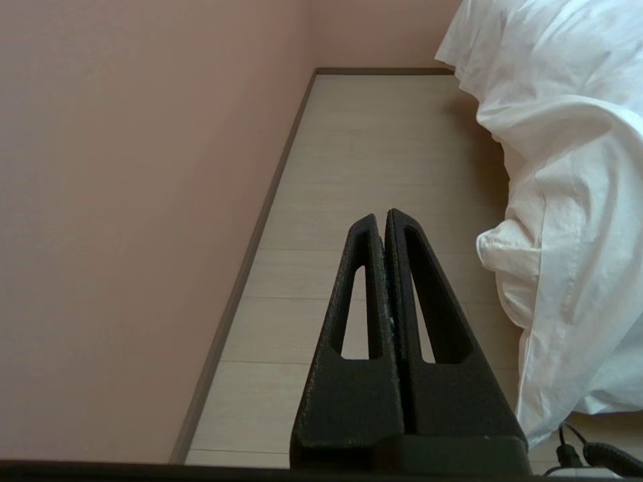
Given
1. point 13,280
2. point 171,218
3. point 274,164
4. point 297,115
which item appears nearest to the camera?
point 13,280

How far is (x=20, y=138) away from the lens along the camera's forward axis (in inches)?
16.35

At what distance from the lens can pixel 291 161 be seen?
1.719 meters

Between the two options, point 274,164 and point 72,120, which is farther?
point 274,164

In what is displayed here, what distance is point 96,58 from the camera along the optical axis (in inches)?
20.91

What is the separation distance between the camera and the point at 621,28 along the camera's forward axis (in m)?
0.737

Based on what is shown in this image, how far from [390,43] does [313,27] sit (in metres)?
0.463

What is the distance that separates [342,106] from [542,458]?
73.06 inches

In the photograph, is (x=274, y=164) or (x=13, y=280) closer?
(x=13, y=280)

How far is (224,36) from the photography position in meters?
0.989

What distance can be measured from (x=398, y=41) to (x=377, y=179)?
1409mm

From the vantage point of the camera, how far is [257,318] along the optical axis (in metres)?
1.038

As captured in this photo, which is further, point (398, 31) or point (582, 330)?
point (398, 31)

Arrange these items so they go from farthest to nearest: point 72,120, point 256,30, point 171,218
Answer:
point 256,30, point 171,218, point 72,120

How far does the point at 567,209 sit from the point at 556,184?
0.125 ft

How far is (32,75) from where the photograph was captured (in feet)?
1.414

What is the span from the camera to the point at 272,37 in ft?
4.819

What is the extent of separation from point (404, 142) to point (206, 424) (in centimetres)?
137.3

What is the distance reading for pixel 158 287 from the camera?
69.3cm

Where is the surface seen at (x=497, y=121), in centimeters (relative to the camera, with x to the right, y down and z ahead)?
(32.6, -22.1, 79.2)

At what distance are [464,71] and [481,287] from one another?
721 millimetres

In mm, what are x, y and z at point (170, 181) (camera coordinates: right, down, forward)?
(-245, -97, 728)

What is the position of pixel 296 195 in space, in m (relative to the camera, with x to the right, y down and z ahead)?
(-0.084, -0.157, 1.508)
